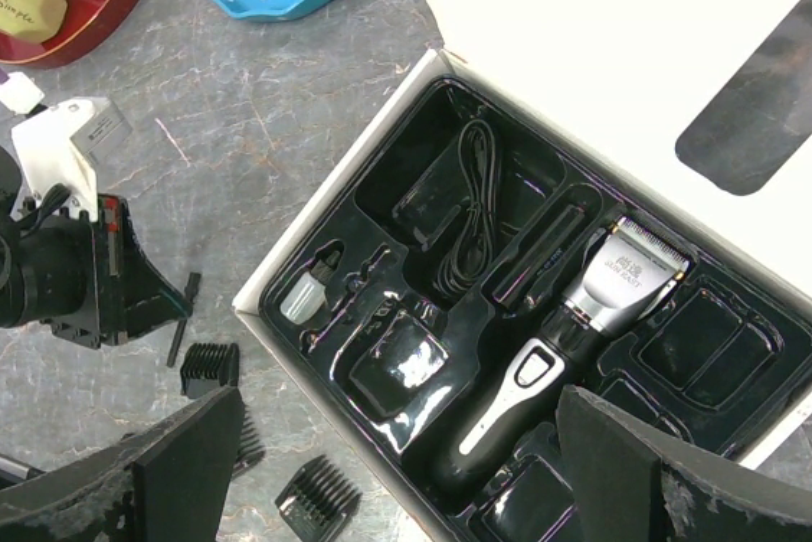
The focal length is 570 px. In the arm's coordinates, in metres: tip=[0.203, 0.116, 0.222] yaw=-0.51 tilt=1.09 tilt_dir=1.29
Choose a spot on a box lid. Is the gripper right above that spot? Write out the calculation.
Box lid: pixel (618, 59)
Spot straight below the gripper: (526, 409)
Gap right in the picture ~ 0.060 m
Gap up in the picture ~ 0.178 m
Picture right, in the arm's axes = (cos(yaw), sin(yaw)) = (cos(-0.51), sin(-0.51)) = (0.873, -0.488)
Picture up, in the arm's axes = (-sin(yaw), cos(yaw)) = (0.488, 0.873)
Move = gap right * picture right + gap up * picture up = 0.060 * (0.873, -0.488) + 0.178 * (0.488, 0.873) = (0.139, 0.126) m
Goal = tip + move = (0.203, 0.116) + (0.139, 0.126) = (0.342, 0.242) m
Length of the move = sqrt(0.139**2 + 0.126**2) = 0.188 m
Lined up (within 0.02 m)? 0.188 >= 0.02, so no
